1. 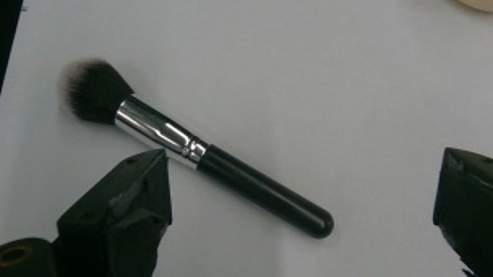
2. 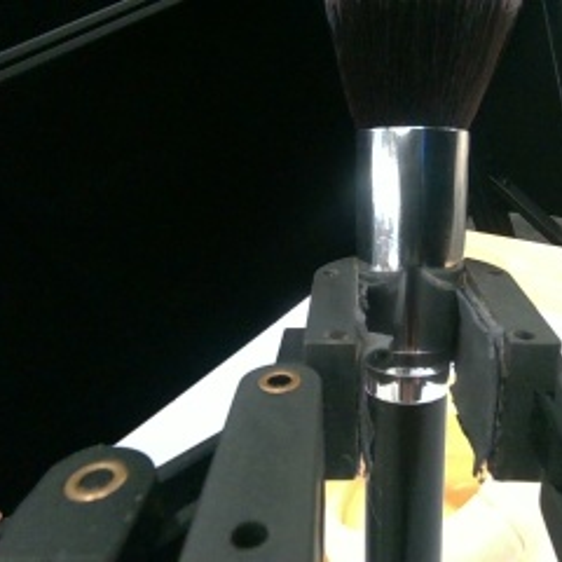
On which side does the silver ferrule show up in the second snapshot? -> right
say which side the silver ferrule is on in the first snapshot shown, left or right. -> left
